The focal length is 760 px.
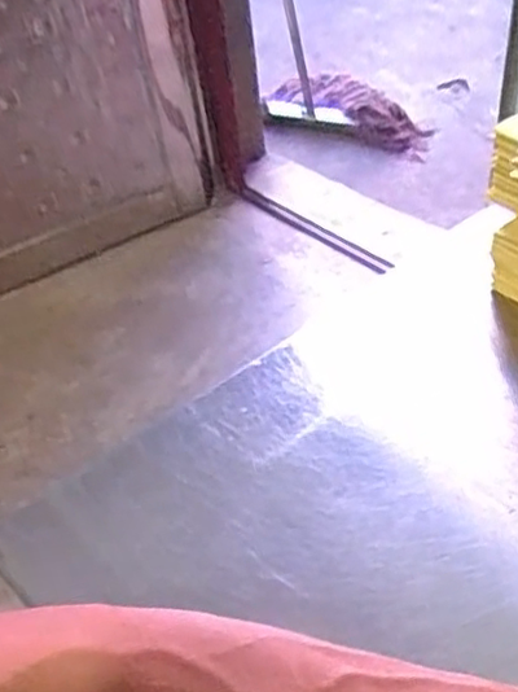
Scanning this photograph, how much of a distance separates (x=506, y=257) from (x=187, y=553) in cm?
30.3

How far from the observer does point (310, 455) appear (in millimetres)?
467

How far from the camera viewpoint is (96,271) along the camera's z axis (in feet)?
5.82

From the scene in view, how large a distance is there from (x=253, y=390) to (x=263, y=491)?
8.4 centimetres

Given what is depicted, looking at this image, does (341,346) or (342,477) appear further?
(341,346)

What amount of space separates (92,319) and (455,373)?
778mm

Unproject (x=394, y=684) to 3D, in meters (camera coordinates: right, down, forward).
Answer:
(0.055, 0.141, 0.295)

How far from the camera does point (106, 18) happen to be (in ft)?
5.33

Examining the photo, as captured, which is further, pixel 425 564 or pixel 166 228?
pixel 166 228

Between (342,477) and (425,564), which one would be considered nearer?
(425,564)

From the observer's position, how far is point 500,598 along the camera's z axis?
377 millimetres

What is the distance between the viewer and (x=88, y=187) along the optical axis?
1775 millimetres

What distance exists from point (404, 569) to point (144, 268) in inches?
57.94

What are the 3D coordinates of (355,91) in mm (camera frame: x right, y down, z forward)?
(289, -688, 2351)

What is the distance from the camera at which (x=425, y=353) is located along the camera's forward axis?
1708 millimetres

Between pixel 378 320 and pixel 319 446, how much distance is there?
1.28 metres

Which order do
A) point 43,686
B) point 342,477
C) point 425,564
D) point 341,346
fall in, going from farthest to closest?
point 341,346, point 342,477, point 425,564, point 43,686

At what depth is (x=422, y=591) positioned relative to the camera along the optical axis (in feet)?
1.27

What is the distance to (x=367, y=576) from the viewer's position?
0.40m

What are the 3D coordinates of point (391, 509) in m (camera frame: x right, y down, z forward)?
(0.077, 0.095, 0.431)

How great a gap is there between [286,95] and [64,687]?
2.29 metres

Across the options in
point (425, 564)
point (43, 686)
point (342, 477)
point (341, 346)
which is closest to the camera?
point (43, 686)

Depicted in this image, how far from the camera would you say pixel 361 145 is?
226.9cm
